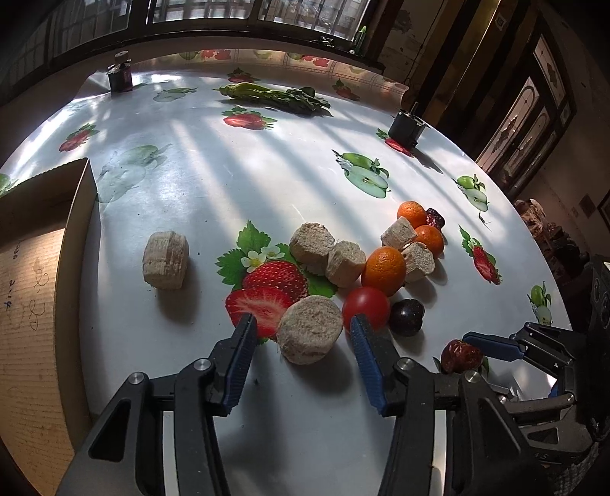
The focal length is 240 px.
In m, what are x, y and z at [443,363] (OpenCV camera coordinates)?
(0.104, 0.079, 0.138)

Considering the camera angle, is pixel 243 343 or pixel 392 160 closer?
pixel 243 343

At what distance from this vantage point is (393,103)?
55.3 cm

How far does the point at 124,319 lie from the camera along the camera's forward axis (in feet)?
0.35

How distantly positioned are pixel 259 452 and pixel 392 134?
48.1cm

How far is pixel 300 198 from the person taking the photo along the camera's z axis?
20.2 cm

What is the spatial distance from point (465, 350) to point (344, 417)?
9.8 cm

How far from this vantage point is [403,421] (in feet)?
0.16

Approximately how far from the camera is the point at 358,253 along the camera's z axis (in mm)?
155

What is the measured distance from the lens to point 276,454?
9.0 cm

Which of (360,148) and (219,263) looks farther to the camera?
(360,148)

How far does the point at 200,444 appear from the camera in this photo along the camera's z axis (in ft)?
0.14

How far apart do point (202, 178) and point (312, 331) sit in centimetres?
16.1

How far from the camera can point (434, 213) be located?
0.23 meters

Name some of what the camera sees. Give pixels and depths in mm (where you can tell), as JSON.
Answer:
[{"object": "open cardboard box", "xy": [76, 214]}, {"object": "tan bread-like chunk", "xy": [310, 329], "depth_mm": 108}, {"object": "dark plum", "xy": [407, 317], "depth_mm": 140}, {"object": "red tomato", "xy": [365, 306], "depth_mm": 131}, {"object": "orange", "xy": [383, 270], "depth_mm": 142}, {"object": "tablecloth", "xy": [236, 179], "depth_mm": 195}]

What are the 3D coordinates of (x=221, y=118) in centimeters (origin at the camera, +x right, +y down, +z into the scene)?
(-11.2, -18.7, 26.3)

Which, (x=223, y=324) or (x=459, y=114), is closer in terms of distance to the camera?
(x=223, y=324)

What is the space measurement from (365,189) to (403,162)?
145 millimetres
